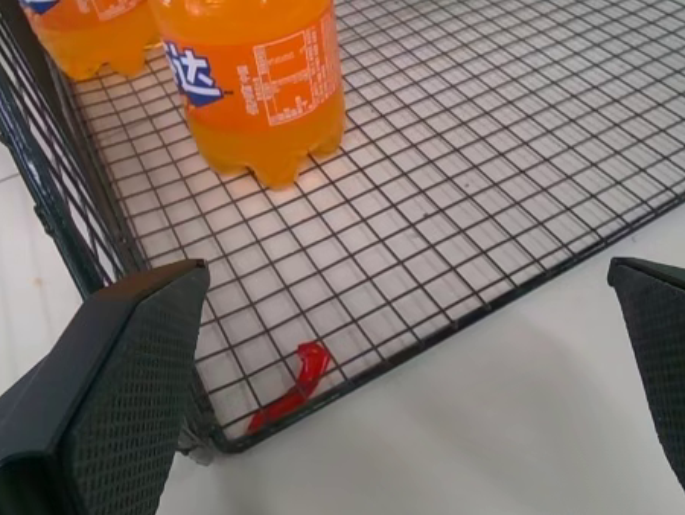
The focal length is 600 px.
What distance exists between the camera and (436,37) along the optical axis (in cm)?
30.3

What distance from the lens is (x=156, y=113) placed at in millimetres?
284

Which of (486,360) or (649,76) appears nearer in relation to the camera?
(486,360)

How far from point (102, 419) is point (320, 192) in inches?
7.11

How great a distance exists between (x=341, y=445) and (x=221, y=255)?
0.088 metres

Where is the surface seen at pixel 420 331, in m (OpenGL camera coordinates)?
(0.025, -0.023, -0.193)

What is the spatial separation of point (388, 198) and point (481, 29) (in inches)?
5.12

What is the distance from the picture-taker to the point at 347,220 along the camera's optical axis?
0.753 ft

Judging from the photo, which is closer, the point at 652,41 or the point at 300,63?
the point at 300,63

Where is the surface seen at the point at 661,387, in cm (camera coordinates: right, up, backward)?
(4.8, -1.9, -8.9)

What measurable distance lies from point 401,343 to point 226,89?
4.08 inches

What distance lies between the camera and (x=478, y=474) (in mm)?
161

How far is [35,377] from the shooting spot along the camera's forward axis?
6.7 centimetres

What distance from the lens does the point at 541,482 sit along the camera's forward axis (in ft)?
0.513

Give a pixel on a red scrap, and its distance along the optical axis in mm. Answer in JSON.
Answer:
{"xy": [311, 367], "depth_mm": 186}

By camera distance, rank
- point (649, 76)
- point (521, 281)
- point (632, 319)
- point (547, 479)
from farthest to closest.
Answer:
point (649, 76) > point (521, 281) > point (547, 479) > point (632, 319)

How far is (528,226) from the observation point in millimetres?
216

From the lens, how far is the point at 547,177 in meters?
0.230
